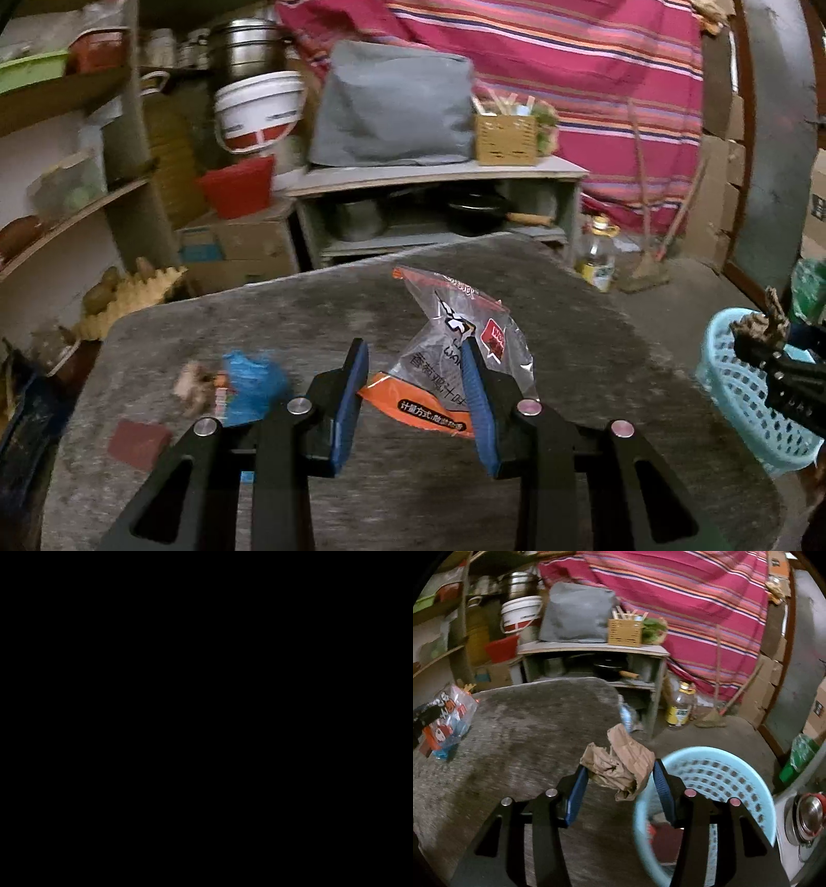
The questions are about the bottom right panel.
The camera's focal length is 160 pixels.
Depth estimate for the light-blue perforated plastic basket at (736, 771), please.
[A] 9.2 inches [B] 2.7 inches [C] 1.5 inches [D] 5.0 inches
A
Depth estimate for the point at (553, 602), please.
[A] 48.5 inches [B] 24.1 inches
B
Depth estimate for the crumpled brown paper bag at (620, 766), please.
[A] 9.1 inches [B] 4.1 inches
B
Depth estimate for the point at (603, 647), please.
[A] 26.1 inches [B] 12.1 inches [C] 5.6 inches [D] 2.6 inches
A
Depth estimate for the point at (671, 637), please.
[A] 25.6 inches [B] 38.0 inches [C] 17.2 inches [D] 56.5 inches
B
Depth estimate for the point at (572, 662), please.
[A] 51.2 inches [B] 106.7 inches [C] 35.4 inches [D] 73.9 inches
C
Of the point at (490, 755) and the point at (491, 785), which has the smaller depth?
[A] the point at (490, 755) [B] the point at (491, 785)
B
